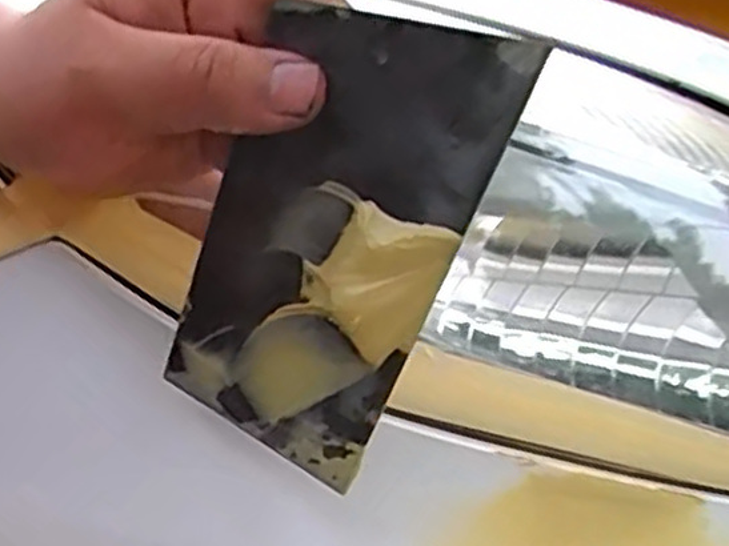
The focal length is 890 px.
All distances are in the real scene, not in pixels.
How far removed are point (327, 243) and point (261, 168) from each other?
29mm

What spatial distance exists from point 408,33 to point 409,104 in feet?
0.056

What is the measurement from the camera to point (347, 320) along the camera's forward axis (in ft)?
0.851

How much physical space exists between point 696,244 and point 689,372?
7.7 cm

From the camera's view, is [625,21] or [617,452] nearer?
[617,452]

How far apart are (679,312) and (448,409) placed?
240 mm

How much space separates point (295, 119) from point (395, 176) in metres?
0.031

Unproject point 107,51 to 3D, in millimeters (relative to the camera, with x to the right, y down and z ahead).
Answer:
(-70, -60, 242)

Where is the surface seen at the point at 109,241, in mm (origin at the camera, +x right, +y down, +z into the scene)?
(-95, -12, 329)

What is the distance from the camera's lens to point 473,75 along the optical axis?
0.773ft

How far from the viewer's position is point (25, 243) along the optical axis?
0.338m

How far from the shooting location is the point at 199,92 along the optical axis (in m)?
0.237

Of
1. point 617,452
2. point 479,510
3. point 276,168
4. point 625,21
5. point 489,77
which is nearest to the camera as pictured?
point 489,77

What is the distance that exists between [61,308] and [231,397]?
87mm

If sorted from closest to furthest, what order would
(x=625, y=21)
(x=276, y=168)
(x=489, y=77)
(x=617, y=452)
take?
(x=489, y=77) → (x=276, y=168) → (x=617, y=452) → (x=625, y=21)

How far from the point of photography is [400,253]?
0.808ft

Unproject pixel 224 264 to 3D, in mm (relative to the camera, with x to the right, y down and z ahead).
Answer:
(-44, -3, 280)

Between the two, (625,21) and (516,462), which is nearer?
(516,462)

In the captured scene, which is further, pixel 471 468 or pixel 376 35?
pixel 471 468

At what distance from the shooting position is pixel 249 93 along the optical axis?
0.244 metres

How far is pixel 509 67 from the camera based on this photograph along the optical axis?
0.759 ft

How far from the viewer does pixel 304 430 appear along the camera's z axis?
11.09 inches

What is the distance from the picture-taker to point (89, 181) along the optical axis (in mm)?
277
